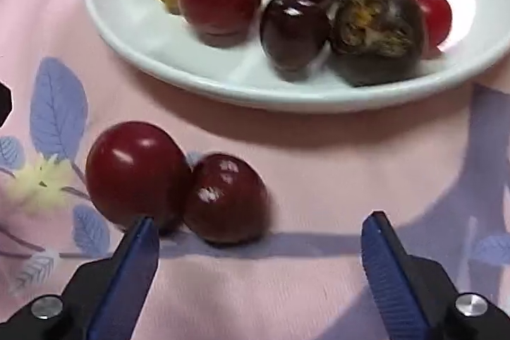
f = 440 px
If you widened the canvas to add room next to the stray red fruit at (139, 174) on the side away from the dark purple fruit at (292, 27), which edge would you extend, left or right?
Left
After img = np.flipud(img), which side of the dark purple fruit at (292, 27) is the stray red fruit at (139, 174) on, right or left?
Left
